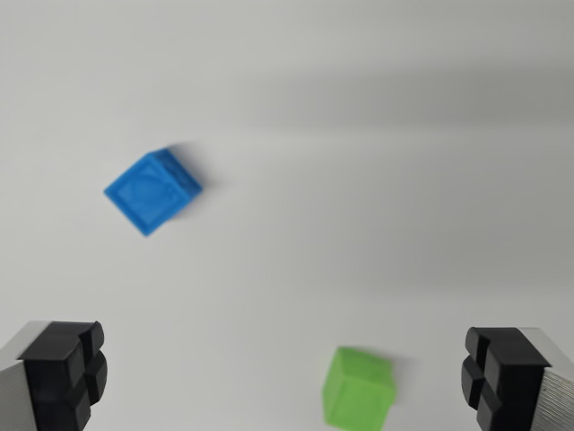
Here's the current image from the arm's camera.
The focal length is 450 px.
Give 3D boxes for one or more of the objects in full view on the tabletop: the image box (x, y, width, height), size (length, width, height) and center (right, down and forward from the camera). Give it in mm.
blue cube: [105, 149, 97, 87]; [60, 54, 50]; [-118, -24, 423] mm

